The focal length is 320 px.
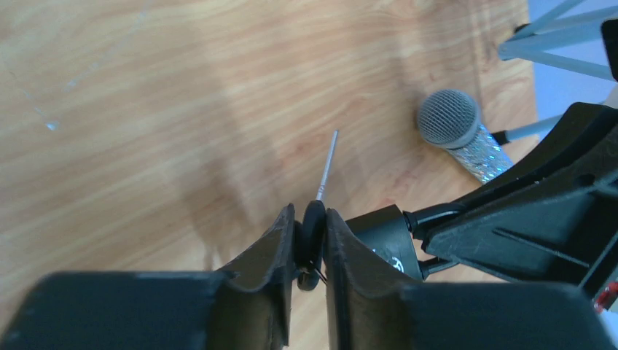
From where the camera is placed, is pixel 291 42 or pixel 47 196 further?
pixel 291 42

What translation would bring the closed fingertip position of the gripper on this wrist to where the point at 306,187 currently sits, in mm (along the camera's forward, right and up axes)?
(61, -4, 11)

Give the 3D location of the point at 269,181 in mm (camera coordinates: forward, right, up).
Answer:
(192, -28, -2)

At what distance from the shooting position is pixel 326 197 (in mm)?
222

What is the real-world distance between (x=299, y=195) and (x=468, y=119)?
154 millimetres

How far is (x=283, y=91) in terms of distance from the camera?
19.5 cm

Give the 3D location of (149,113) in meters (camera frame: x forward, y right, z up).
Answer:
(0.147, -0.078, 0.030)

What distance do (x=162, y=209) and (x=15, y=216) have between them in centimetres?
5.2

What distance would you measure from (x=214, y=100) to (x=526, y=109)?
0.50 meters

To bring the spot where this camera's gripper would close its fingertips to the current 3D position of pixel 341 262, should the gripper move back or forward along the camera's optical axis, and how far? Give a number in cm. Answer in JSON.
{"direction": "back", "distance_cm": 6.3}

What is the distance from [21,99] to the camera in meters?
0.12

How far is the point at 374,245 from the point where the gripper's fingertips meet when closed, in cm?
3.7

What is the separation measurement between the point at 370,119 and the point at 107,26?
177mm

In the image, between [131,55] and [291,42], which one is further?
[291,42]

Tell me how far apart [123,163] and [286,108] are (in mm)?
95

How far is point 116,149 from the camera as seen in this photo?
0.458 ft

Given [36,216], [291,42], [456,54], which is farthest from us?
[456,54]

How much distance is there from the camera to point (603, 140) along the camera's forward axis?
0.15 metres

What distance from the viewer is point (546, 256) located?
6.38 inches

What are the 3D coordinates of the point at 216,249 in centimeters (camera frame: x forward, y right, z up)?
(17.2, -5.4, -3.9)

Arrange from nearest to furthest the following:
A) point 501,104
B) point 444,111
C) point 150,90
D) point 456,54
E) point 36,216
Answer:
point 36,216
point 150,90
point 444,111
point 456,54
point 501,104

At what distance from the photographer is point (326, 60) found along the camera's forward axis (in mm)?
216

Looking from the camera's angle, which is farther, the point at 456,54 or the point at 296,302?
the point at 456,54

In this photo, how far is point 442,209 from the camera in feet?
0.56

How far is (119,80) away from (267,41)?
0.275 ft

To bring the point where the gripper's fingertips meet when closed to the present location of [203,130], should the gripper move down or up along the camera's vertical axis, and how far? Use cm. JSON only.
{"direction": "up", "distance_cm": 4.2}

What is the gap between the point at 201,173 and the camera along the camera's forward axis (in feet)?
0.54
